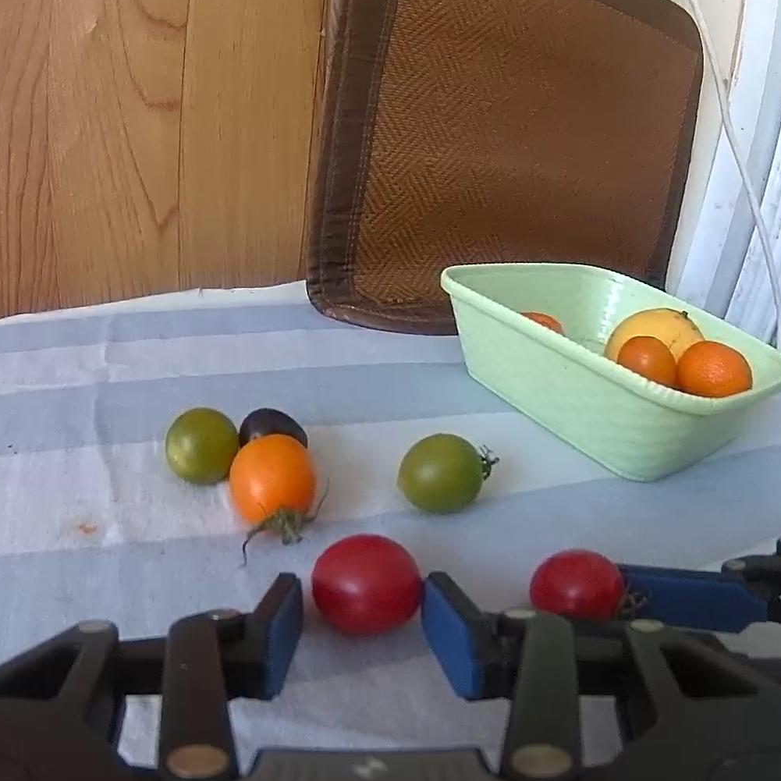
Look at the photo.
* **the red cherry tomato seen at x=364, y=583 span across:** 0.029 m
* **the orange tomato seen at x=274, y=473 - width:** 0.028 m
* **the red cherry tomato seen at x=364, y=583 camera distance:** 0.149 m
